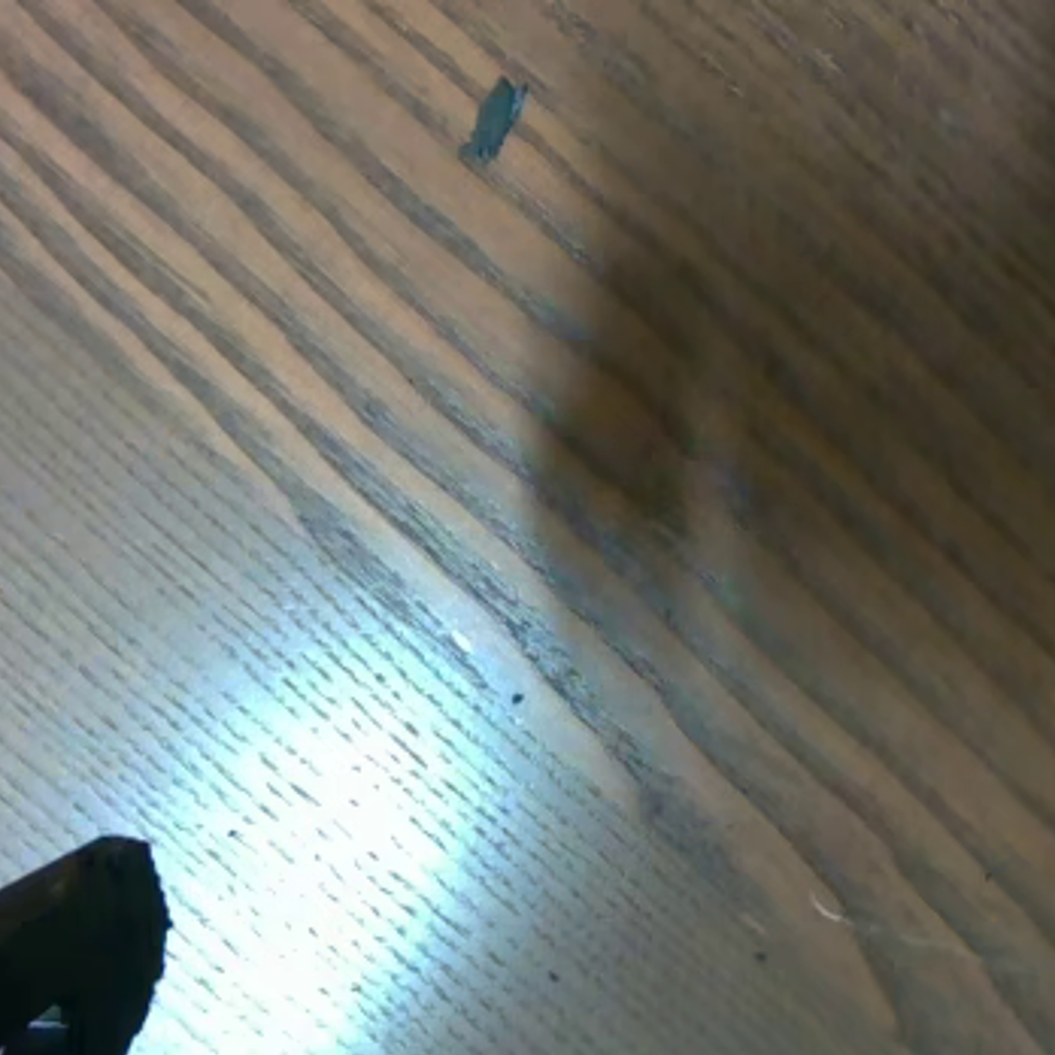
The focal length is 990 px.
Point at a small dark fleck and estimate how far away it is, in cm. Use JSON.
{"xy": [498, 116], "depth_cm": 16.4}
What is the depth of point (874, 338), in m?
0.166
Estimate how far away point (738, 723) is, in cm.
17.6
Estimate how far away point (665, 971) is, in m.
0.183
